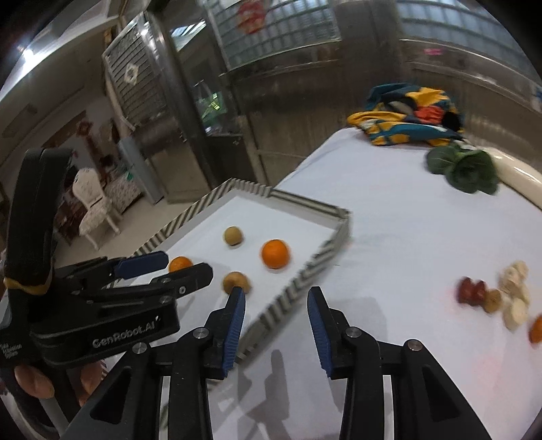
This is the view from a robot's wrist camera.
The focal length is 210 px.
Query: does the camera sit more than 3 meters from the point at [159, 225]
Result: no
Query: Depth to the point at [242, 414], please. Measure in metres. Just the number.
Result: 0.13
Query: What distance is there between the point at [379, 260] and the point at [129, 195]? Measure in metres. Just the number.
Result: 3.43
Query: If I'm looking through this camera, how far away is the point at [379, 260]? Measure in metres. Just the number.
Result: 0.20
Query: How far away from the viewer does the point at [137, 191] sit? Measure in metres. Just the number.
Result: 2.71
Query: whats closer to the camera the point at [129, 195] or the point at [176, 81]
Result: point at [176, 81]
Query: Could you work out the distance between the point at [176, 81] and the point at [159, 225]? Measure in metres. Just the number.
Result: 1.48
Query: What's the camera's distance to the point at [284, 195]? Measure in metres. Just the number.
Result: 0.28
